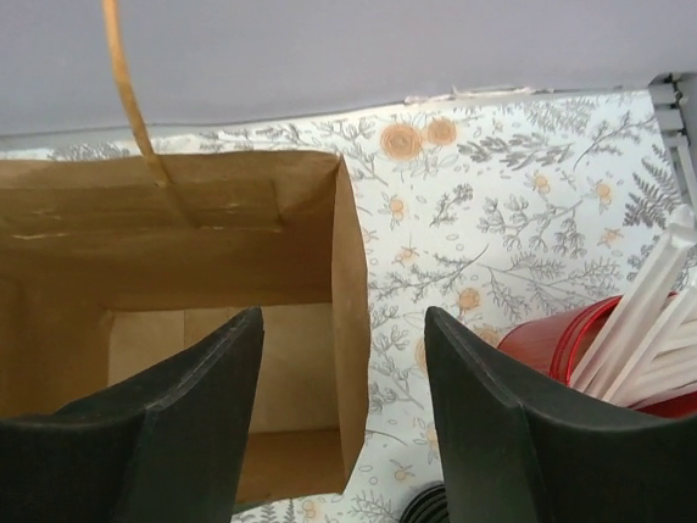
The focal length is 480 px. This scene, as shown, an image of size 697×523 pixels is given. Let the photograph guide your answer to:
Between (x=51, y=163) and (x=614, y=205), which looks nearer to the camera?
(x=51, y=163)

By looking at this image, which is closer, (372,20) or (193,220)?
(193,220)

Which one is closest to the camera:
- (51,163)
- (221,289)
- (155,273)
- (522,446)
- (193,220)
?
(522,446)

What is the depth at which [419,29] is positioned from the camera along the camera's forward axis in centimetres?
39.0

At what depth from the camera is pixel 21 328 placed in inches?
11.36

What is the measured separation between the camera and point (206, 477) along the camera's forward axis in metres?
0.09

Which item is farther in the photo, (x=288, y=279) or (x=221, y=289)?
(x=221, y=289)

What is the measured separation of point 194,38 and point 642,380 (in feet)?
1.33

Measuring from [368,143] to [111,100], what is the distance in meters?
0.24

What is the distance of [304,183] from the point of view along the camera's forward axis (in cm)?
17.9

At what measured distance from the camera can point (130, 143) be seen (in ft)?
1.52

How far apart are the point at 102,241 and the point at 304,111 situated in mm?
288

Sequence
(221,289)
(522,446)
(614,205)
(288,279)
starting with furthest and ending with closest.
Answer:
(614,205), (221,289), (288,279), (522,446)

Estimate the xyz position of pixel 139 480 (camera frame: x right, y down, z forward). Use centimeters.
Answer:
(-2.8, 3.0, 6.4)

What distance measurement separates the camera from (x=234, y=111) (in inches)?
18.38

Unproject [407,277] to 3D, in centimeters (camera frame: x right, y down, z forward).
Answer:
(5.3, 1.4, 42.9)

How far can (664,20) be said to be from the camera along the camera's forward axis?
0.41 m

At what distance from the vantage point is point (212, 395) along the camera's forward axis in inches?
3.84

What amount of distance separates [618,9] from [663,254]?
26.0 centimetres

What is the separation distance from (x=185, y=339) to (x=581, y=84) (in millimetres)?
456

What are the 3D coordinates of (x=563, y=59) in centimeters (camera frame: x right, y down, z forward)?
(20.1, -18.9, 44.3)

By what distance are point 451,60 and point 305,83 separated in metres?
0.14

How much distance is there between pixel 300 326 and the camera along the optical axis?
39.3cm
